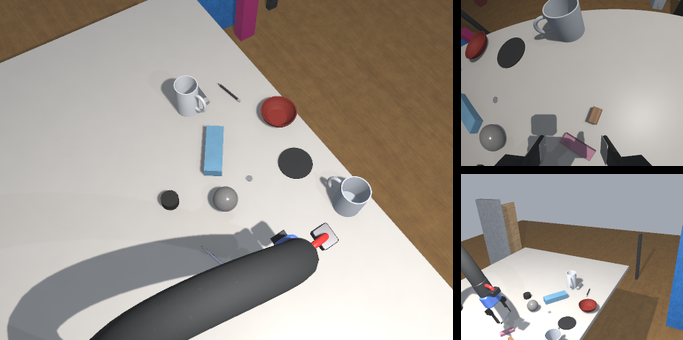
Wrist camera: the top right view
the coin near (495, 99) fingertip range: 0.284 meters.
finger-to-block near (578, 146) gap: 0.110 meters.
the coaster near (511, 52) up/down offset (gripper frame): 0.171 meters up.
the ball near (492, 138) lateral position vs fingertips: 0.179 meters left.
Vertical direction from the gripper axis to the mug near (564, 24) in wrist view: Up.
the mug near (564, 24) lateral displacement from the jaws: 0.018 meters left.
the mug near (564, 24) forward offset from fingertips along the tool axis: 0.110 meters.
